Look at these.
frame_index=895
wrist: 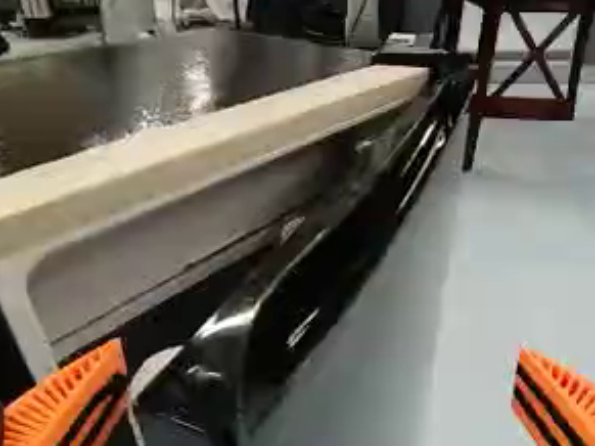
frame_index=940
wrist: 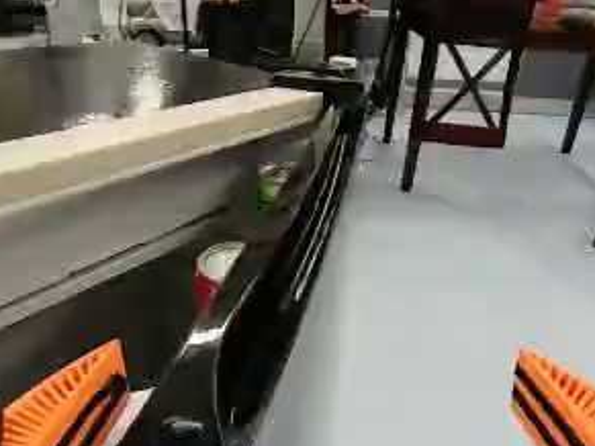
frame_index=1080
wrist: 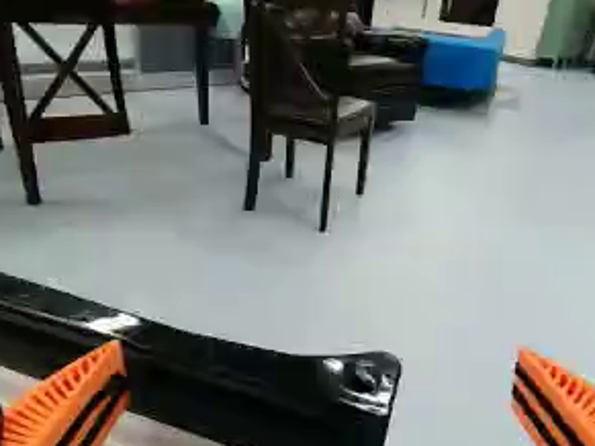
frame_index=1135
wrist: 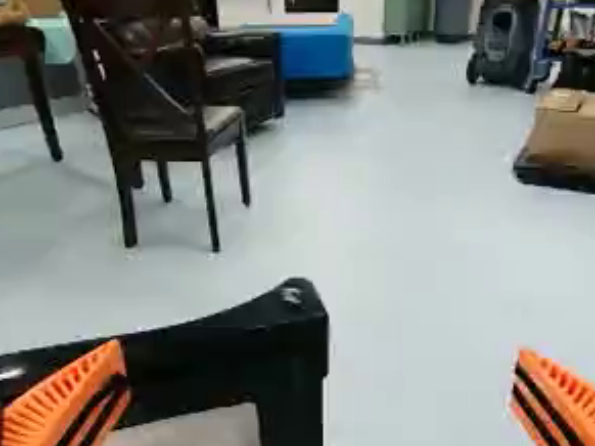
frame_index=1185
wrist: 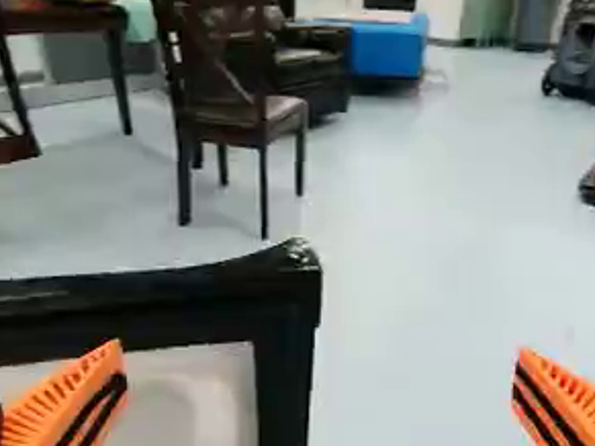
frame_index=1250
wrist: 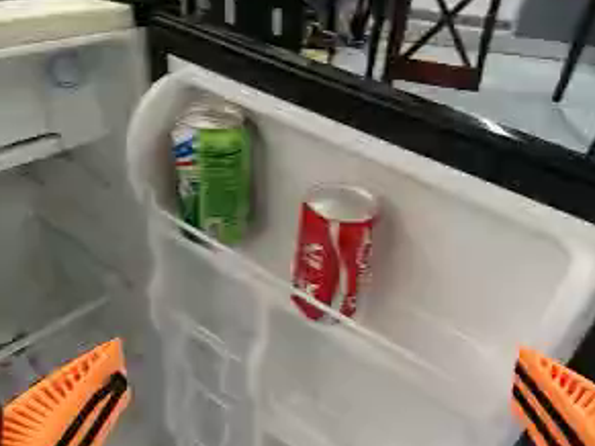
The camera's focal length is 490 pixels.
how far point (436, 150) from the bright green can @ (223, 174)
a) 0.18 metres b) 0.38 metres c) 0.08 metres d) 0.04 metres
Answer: a) 0.18 metres
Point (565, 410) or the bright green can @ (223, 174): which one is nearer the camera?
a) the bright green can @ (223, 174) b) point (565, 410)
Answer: b) point (565, 410)
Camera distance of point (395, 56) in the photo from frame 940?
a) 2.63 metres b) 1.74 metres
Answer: a) 2.63 metres
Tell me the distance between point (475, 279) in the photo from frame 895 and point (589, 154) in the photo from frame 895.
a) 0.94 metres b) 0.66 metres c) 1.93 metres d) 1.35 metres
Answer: d) 1.35 metres
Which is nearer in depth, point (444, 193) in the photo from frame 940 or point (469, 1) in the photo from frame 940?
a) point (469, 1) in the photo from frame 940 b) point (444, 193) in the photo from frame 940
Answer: a) point (469, 1) in the photo from frame 940
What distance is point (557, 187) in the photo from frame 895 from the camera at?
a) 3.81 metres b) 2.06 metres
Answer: b) 2.06 metres
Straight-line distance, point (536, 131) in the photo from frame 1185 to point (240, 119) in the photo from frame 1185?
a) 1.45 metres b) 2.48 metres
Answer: b) 2.48 metres
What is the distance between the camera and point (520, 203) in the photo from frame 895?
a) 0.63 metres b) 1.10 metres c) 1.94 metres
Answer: c) 1.94 metres
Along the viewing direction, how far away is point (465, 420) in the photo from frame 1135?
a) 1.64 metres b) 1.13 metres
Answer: b) 1.13 metres
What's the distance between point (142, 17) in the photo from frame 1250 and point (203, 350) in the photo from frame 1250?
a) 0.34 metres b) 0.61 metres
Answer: a) 0.34 metres
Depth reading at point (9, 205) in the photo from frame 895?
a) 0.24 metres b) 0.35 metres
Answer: a) 0.24 metres
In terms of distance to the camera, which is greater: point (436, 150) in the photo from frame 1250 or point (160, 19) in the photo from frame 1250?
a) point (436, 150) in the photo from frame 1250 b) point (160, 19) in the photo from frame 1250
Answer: b) point (160, 19) in the photo from frame 1250
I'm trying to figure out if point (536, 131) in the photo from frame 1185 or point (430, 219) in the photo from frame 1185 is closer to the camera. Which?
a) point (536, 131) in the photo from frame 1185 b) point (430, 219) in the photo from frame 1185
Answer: b) point (430, 219) in the photo from frame 1185
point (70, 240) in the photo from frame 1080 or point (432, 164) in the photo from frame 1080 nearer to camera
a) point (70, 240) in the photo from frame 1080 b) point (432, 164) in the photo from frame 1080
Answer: a) point (70, 240) in the photo from frame 1080
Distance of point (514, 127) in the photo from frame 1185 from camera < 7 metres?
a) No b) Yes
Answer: b) Yes
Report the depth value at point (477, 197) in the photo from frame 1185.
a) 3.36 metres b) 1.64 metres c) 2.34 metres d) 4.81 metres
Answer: c) 2.34 metres
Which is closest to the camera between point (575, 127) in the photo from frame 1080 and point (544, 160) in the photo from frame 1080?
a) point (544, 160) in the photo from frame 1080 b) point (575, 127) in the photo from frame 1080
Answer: a) point (544, 160) in the photo from frame 1080
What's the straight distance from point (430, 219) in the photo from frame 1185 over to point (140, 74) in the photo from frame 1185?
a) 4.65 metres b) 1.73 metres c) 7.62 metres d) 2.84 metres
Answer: d) 2.84 metres
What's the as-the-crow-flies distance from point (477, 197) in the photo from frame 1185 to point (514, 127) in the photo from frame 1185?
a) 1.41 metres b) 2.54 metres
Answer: a) 1.41 metres
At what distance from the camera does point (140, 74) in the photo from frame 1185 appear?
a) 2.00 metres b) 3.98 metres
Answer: b) 3.98 metres
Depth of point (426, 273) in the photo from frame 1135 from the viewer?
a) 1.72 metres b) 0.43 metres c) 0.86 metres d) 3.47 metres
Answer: a) 1.72 metres
